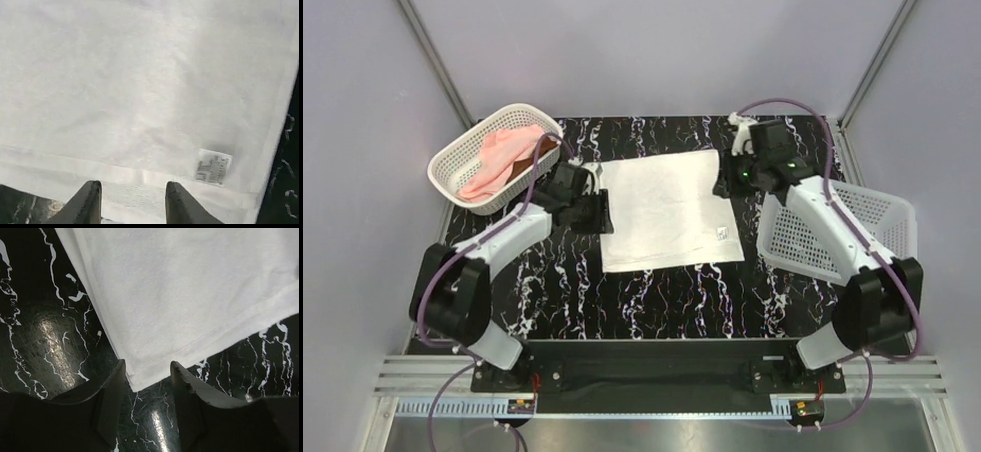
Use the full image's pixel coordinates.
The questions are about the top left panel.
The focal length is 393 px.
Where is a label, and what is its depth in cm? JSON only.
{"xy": [214, 166], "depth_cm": 32.1}
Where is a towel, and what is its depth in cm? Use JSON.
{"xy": [103, 45], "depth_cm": 33.5}
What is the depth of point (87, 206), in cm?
11.4
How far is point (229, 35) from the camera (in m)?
0.308
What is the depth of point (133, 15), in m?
0.326
